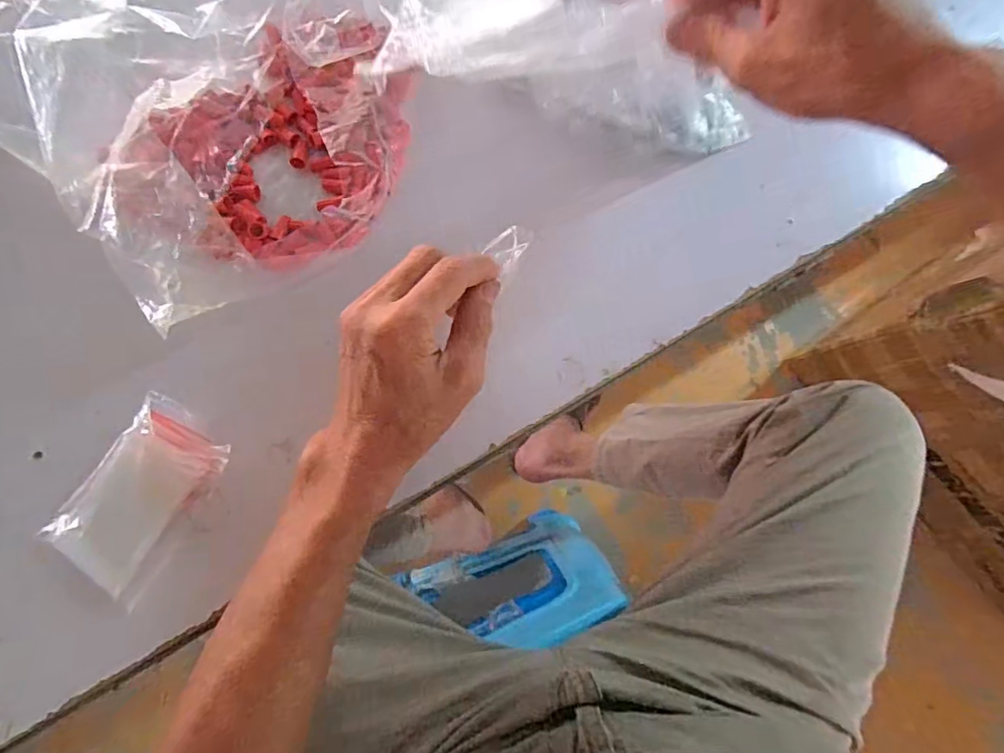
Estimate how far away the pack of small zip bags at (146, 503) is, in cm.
32.4
